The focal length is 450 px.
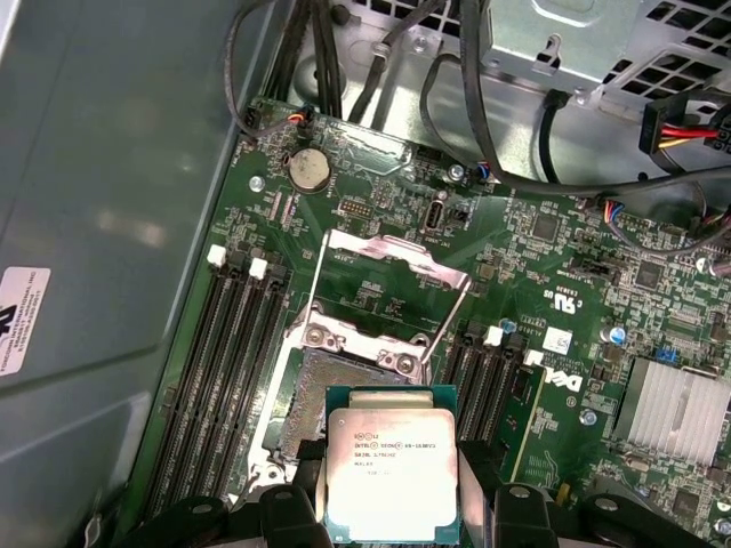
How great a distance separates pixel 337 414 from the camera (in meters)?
0.147

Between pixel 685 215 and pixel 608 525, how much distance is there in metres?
0.211

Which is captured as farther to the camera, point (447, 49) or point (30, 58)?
point (447, 49)

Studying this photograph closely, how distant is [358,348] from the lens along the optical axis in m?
0.221

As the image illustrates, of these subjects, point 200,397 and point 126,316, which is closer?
point 126,316

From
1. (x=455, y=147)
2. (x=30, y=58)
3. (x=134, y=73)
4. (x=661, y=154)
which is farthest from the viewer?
(x=455, y=147)

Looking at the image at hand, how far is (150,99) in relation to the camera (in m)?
0.145

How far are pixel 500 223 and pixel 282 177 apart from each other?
113 millimetres

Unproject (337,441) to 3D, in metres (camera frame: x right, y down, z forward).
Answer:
(-0.009, 0.052, 0.144)

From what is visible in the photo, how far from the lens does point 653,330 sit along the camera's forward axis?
0.751 feet

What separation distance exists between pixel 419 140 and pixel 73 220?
0.565 ft

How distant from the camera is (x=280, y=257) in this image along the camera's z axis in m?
0.226

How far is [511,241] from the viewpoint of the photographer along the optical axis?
22.9 cm

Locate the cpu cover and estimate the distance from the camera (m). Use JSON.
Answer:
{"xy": [417, 259], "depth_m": 0.226}

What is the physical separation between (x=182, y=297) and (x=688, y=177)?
0.249m

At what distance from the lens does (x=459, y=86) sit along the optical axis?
0.245 meters

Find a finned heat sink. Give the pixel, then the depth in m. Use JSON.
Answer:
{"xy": [680, 412], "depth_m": 0.219}

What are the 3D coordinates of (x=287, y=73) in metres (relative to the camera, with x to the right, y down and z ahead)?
(-0.042, -0.112, 0.243)

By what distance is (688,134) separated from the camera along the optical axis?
188mm
